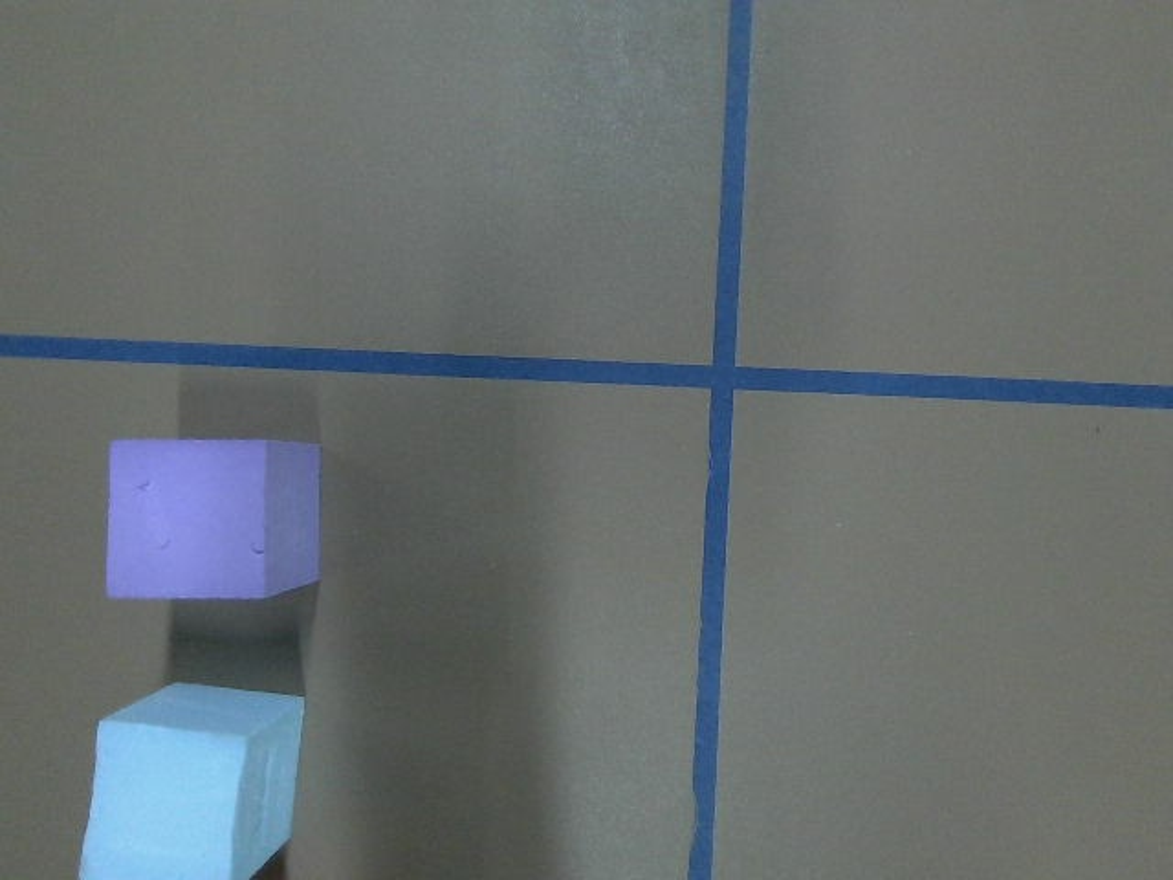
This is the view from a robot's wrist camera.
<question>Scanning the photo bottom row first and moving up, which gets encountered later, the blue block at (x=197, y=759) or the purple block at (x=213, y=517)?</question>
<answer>The purple block.</answer>
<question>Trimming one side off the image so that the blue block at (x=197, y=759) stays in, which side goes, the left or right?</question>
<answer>Right.</answer>
